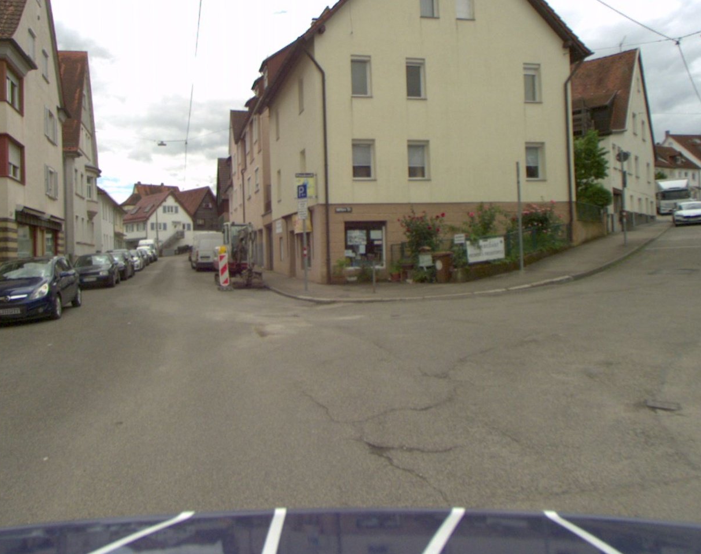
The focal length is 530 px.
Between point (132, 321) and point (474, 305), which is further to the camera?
point (474, 305)

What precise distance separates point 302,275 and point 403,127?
7.02 meters

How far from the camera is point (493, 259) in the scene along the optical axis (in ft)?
52.0

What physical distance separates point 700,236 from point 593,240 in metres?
7.21

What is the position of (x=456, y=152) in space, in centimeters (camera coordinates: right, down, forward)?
(380, -463, 1997)

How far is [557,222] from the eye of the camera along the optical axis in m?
20.4

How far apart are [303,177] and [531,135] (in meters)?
8.84

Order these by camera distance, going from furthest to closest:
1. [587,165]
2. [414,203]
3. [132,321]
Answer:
[587,165] → [414,203] → [132,321]

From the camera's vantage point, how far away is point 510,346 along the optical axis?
26.5 ft

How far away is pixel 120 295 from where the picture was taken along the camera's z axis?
17.1 meters

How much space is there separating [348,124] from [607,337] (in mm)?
12565

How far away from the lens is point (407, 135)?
19297mm

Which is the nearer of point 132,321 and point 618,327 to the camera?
point 618,327

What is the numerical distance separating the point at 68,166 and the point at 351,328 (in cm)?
2796

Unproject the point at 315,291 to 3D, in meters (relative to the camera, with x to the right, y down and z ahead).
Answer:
(-1.26, 0.45, 17.26)

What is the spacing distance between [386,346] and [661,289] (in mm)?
7874

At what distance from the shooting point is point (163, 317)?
11.5 meters

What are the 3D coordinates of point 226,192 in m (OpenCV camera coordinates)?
(-13.52, -9.05, 54.85)

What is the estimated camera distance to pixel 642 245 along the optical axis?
77.2ft

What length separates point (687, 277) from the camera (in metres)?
14.7

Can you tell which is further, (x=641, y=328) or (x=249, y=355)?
(x=641, y=328)

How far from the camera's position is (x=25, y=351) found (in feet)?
27.5

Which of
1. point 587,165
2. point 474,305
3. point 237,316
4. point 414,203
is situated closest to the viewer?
point 237,316
